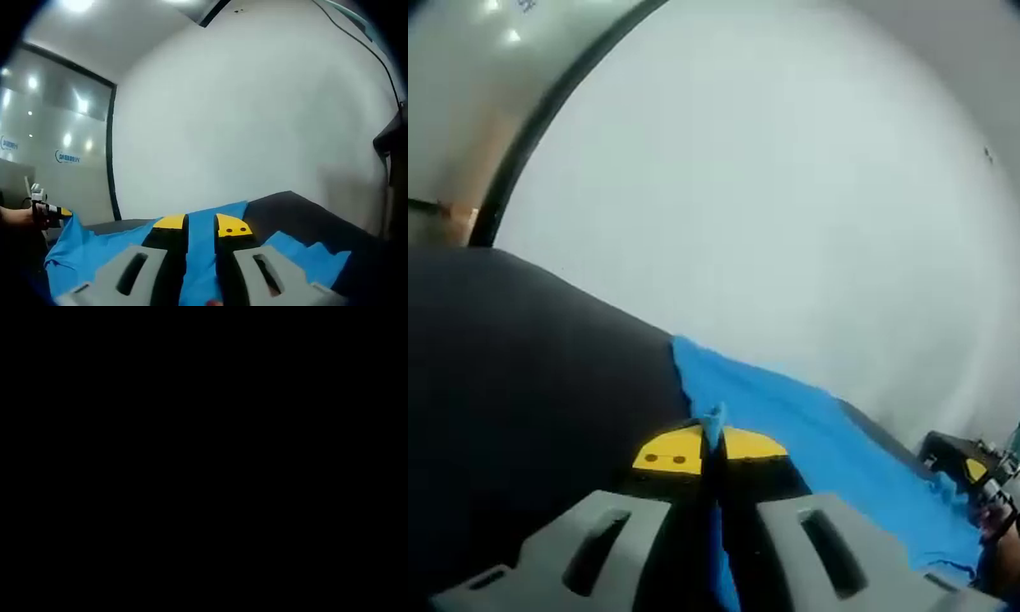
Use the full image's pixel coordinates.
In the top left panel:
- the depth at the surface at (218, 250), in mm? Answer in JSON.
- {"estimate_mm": 62}
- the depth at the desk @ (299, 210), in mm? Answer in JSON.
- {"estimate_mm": 224}
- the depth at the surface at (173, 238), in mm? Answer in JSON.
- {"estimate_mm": 68}
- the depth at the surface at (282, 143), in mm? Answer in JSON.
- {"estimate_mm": 542}
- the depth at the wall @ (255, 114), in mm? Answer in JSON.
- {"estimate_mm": 610}
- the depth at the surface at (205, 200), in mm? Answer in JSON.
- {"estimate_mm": 666}
